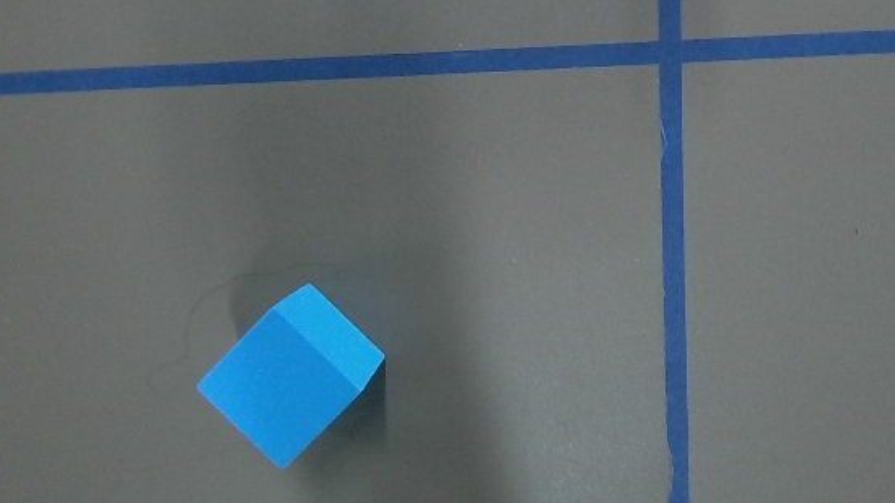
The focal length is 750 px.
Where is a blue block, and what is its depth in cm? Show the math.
Pixel: (303, 362)
Opposite edges: (239, 428), (346, 318)
Size in the image = sqrt((346 - 239)^2 + (428 - 318)^2) = 153 px
Actual size ≈ 6.4 cm
Depth = focal length * actual size / size in the image = 750 * 6.4 / 153 = 31.4 cm
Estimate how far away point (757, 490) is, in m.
0.355
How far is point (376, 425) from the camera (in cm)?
35.9
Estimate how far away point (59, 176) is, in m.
0.353
